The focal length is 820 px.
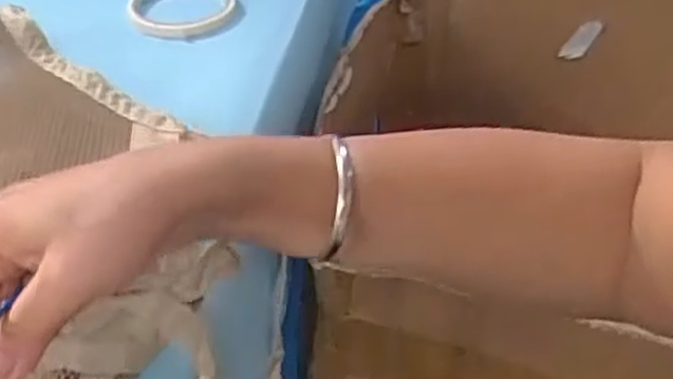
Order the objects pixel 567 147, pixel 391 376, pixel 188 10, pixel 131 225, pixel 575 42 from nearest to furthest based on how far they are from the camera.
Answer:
pixel 131 225 < pixel 567 147 < pixel 391 376 < pixel 188 10 < pixel 575 42

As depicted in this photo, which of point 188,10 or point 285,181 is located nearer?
point 285,181

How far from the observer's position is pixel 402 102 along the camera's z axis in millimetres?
847

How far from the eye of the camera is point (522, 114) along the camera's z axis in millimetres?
870

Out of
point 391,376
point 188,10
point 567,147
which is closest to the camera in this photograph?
point 567,147

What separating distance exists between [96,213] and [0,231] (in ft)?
0.14

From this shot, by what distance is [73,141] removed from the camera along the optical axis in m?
0.50

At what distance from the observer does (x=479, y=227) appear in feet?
1.22

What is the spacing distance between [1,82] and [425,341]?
326mm

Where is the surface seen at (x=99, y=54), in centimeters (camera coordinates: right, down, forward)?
(-24.5, -14.0, 81.6)

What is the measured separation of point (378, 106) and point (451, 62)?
0.268 feet

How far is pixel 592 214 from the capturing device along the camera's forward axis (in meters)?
0.37

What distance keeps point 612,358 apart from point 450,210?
6.66 inches

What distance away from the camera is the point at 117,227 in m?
0.33

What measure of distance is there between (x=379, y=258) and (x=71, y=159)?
226 millimetres

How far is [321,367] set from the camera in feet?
1.84

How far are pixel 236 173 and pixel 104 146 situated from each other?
198 mm

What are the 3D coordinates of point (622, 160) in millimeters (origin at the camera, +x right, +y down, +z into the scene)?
(121, -14, 387)

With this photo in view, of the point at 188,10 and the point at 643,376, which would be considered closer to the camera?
the point at 643,376

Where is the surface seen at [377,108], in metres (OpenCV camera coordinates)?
(0.039, -0.084, 0.849)

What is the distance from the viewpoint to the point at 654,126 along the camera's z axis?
2.898 feet

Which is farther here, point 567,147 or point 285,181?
point 567,147

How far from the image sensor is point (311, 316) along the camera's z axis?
57.8 cm
